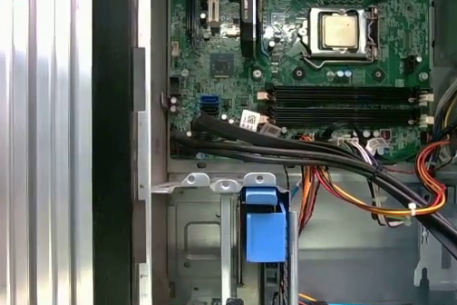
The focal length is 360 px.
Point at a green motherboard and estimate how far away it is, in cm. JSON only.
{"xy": [218, 82], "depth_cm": 33.2}
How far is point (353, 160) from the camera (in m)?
0.273
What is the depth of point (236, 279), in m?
0.198
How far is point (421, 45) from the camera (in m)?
0.340
